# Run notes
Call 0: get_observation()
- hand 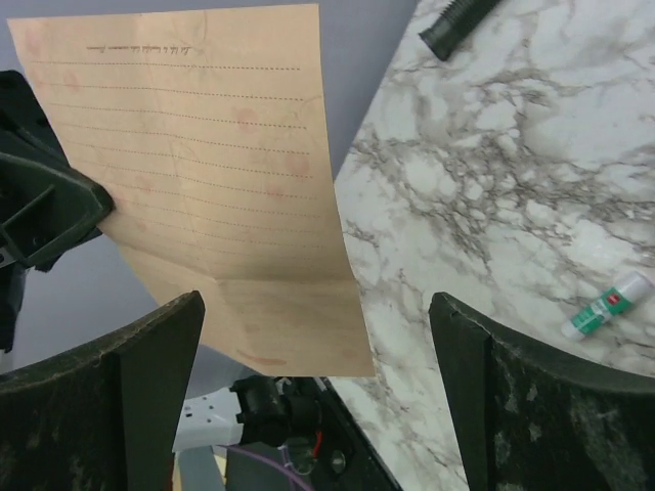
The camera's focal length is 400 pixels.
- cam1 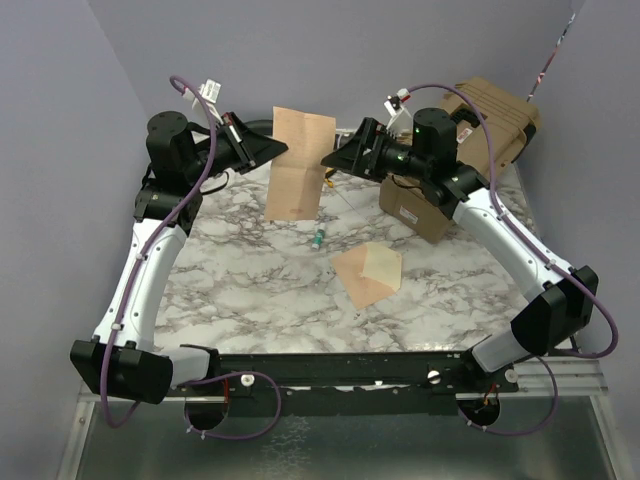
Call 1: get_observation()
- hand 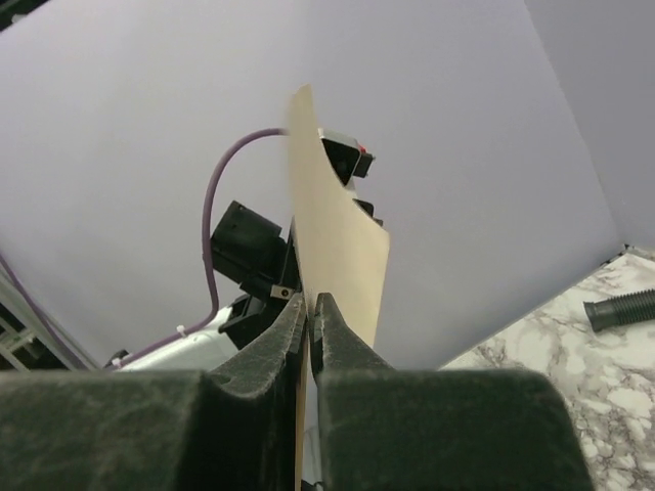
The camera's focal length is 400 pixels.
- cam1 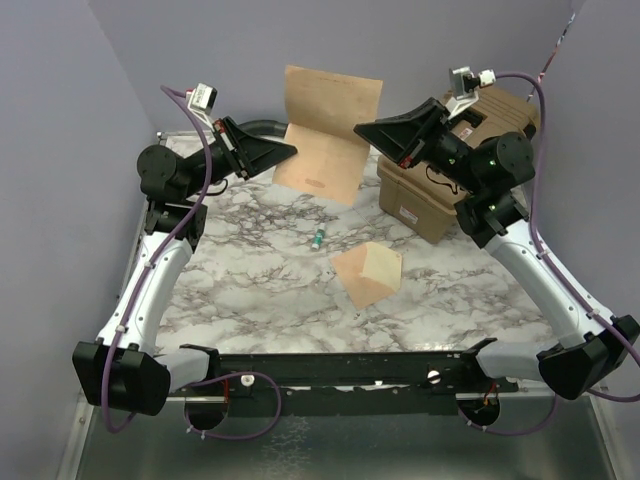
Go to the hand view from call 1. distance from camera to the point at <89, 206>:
699 mm
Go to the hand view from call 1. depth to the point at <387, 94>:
715 mm
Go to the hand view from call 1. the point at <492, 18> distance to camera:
706 mm
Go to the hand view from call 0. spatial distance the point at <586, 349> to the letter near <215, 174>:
379 mm
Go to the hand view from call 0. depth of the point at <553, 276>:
408 mm
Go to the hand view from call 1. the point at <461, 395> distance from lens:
32 mm
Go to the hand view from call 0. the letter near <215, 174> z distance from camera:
147 mm
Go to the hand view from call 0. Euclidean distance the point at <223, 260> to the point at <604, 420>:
146 mm
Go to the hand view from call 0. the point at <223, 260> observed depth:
172 mm
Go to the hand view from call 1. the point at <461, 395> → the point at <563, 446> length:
8 mm
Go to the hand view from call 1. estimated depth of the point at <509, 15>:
709 mm
